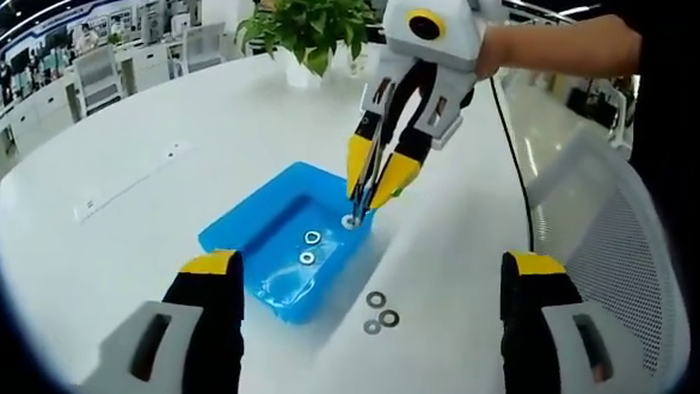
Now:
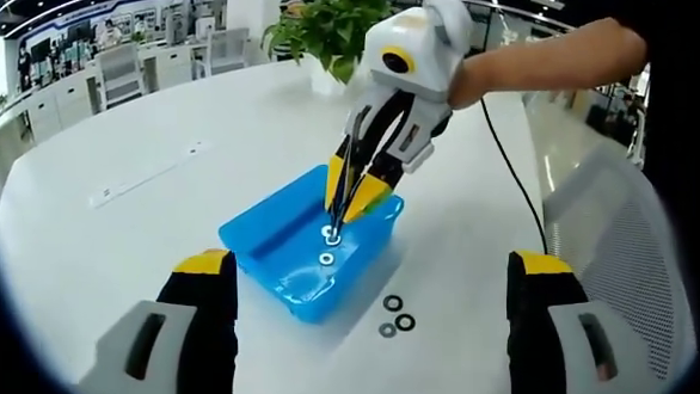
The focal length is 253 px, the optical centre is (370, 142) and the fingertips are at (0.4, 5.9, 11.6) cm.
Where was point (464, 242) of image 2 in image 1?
[448, 233]
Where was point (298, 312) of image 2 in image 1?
[281, 314]
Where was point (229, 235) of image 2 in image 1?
[209, 240]
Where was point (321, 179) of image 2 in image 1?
[300, 176]
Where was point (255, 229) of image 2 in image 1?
[235, 233]
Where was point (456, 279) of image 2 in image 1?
[441, 272]
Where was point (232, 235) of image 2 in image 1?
[212, 240]
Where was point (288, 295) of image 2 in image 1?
[270, 299]
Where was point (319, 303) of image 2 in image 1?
[302, 305]
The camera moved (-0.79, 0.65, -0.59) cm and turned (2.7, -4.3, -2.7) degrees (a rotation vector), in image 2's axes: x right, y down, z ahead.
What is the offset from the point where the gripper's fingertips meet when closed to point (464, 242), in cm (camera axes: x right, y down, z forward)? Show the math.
Same point in image 1: (448, 233)
Lens distortion: too large to triangulate
Depth ~ 28.9 cm
Right of the camera ~ 12.0 cm
Down from the camera ~ 12.9 cm
Offset = (right, down, depth) - fingertips = (12.0, 12.9, 28.9) - (0.4, 5.9, 11.6) = (11.6, 7.0, 17.3) cm
Would closing now pinch that exact spot? no
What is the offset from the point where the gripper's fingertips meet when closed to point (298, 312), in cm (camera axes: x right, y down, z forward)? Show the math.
Same point in image 1: (281, 314)
Lens distortion: too large to triangulate
Depth ~ 16.1 cm
Right of the camera ~ -5.7 cm
Down from the camera ~ 13.5 cm
Offset = (right, down, depth) - fingertips = (-5.7, 13.5, 16.1) - (0.4, 5.9, 11.6) = (-6.1, 7.6, 4.5) cm
Would closing now pinch that exact spot? no
